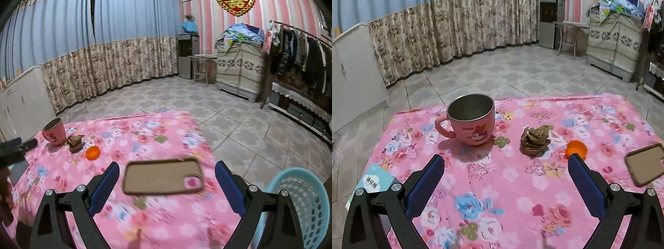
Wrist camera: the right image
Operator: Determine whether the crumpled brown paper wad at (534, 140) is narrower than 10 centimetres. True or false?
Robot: true
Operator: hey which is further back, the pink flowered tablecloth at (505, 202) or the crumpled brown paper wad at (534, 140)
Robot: the crumpled brown paper wad
